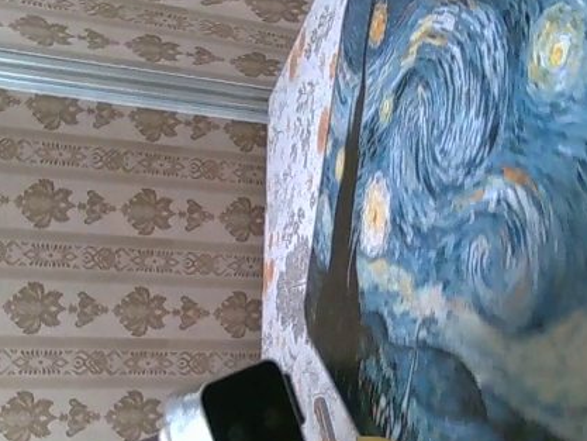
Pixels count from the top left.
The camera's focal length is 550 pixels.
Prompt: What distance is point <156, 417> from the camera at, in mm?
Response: 751 mm.

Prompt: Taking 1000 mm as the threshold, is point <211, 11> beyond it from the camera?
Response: No.

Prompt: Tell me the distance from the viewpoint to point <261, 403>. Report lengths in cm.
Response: 19.6 cm.

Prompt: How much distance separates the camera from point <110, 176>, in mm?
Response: 809 mm.

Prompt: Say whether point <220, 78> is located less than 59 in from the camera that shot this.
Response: Yes.

